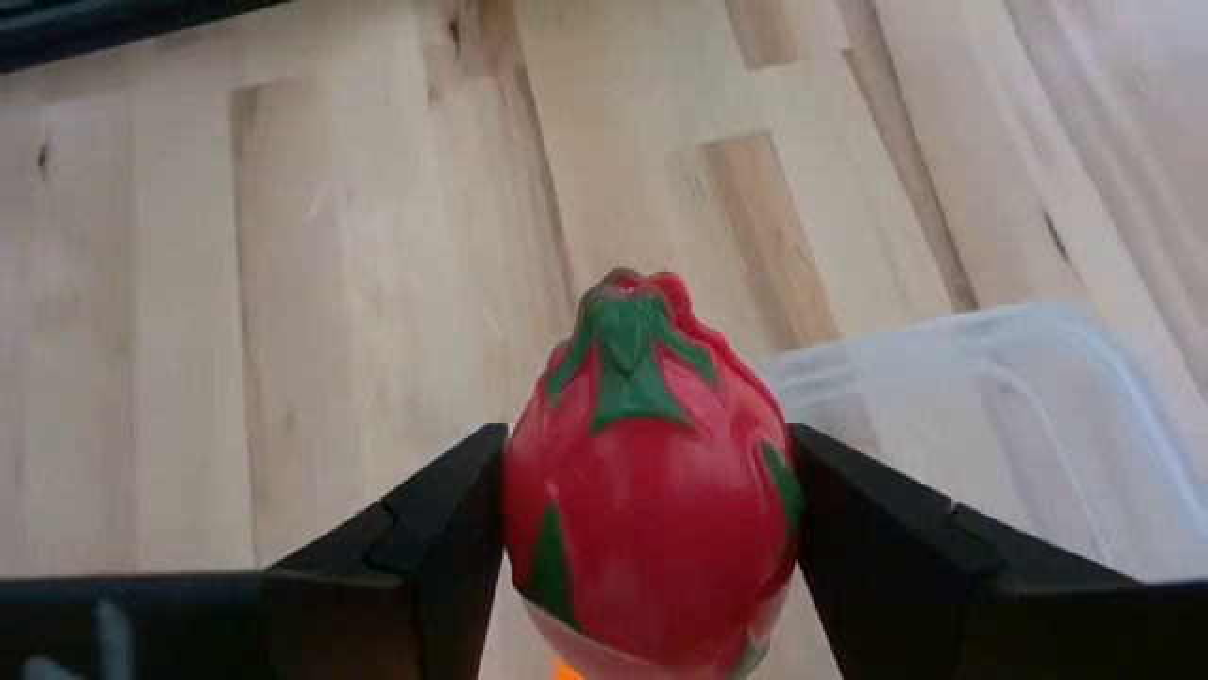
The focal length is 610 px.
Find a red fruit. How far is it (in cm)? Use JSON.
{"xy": [646, 478], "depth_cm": 7.6}
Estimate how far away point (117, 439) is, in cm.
24.2
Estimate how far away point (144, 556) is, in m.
0.229
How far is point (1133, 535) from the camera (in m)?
0.204
